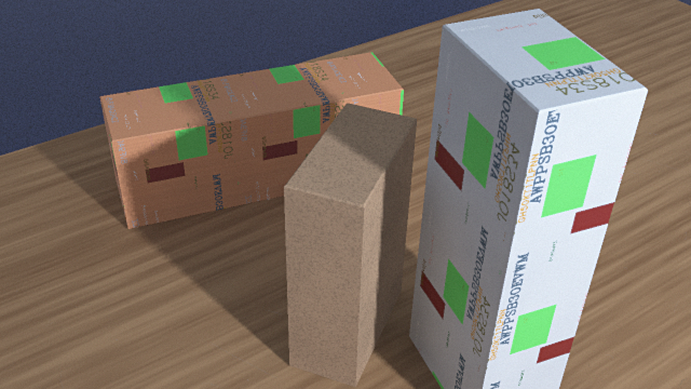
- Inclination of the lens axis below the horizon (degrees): 38
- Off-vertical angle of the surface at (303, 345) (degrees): 0
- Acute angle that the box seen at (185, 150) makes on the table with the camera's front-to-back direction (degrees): 68
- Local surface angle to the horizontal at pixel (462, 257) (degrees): 90
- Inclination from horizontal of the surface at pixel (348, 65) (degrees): 0
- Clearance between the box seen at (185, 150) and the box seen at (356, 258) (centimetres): 8.7
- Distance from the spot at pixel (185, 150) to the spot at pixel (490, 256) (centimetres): 23.7
